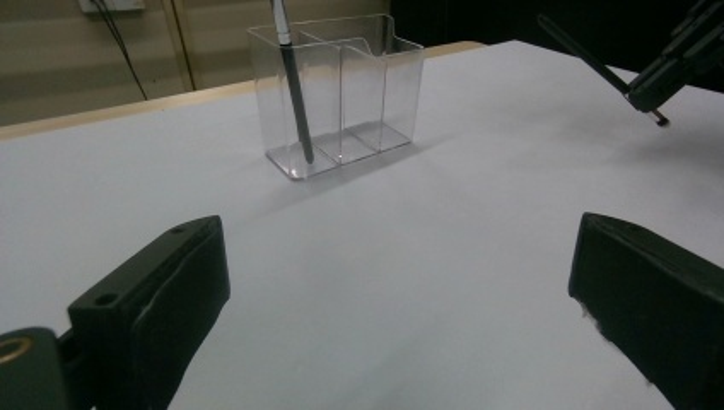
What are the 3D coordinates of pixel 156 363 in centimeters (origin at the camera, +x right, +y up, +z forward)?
(-3.5, -2.7, 6.2)

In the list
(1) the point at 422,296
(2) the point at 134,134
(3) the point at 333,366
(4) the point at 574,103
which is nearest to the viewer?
(3) the point at 333,366

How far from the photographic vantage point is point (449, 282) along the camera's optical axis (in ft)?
0.70

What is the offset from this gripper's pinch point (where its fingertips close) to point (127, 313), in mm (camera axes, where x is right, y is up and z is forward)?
(-46, -9, -57)

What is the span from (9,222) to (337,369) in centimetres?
24.1

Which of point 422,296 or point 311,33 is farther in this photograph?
point 311,33

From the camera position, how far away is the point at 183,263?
0.234ft

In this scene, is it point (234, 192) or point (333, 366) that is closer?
point (333, 366)

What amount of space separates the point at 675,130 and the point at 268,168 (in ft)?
1.37

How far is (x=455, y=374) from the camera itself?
17.1 centimetres

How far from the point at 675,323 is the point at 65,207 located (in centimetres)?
32.5

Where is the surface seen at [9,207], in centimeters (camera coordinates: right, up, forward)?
(-24.4, -0.2, 25.4)

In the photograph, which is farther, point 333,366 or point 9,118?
point 9,118

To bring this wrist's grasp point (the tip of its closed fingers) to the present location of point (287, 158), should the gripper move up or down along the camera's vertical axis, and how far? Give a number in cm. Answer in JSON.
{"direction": "up", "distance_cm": 4.3}

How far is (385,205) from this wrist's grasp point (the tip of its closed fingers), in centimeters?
15.7

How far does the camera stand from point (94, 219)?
0.809ft

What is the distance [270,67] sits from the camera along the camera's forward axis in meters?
0.25

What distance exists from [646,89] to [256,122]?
13.67 inches

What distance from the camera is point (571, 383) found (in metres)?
0.17

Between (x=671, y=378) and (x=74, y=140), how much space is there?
0.42 meters

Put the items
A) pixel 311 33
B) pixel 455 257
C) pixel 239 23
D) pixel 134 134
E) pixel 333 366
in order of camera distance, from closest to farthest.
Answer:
pixel 333 366 < pixel 455 257 < pixel 311 33 < pixel 134 134 < pixel 239 23

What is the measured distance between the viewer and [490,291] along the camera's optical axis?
211mm

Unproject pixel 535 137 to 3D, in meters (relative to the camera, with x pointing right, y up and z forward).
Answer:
(0.172, 0.067, 0.367)

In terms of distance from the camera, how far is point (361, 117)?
292 millimetres

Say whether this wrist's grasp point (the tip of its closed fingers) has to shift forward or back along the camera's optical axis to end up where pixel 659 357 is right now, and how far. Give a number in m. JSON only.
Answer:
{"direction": "back", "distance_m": 0.046}

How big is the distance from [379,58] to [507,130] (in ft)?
0.57

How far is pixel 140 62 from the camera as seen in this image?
124.6 centimetres
